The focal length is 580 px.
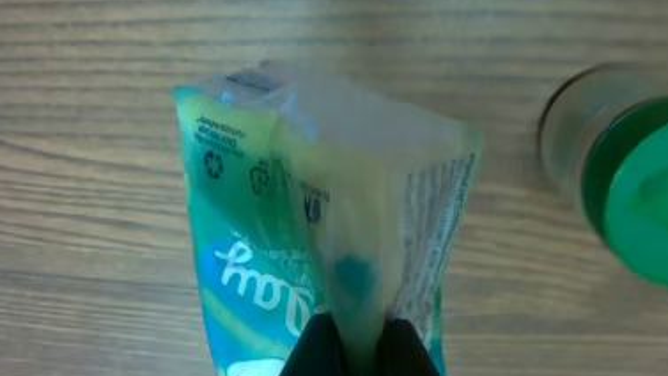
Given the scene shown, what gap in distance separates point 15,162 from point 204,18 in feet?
0.392

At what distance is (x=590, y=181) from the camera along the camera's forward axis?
193 mm

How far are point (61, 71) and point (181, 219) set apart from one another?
89mm

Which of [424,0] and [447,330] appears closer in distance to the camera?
[424,0]

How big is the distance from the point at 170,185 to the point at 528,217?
177mm

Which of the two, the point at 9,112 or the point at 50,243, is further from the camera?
the point at 50,243

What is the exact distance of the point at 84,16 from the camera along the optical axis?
260mm

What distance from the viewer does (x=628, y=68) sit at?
25.1 cm

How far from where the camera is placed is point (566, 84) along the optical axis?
256 mm

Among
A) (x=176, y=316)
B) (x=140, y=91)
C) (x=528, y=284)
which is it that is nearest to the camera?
(x=140, y=91)

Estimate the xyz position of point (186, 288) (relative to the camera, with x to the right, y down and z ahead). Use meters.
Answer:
(-0.075, 0.051, 0.310)

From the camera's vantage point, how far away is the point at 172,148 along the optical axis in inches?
11.07

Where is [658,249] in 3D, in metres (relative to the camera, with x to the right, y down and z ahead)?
(0.103, 0.020, 0.177)

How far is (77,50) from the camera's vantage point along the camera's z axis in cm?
26.6

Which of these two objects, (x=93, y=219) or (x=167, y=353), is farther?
(x=167, y=353)

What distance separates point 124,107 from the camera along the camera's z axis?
0.275 meters

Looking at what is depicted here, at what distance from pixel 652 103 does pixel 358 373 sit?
15.9 cm

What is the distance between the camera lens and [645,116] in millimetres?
182

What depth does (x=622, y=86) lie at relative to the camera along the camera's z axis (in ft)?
0.730

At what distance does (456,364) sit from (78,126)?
0.229 metres

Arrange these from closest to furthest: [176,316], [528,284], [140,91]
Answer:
[140,91] → [528,284] → [176,316]

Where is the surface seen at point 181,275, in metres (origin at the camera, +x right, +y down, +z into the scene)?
(-0.078, 0.044, 0.308)

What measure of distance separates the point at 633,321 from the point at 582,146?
0.145 metres
